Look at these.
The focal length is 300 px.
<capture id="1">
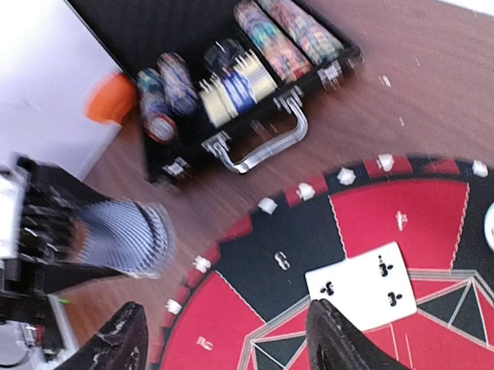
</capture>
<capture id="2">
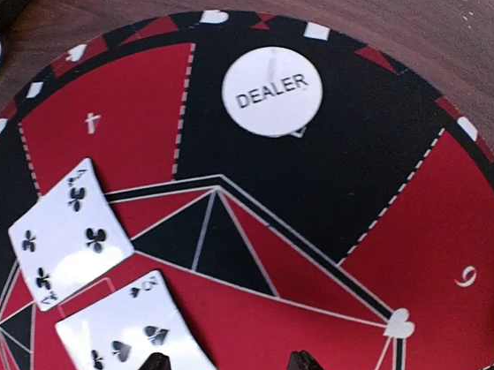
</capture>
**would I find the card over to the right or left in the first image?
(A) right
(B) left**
(A)

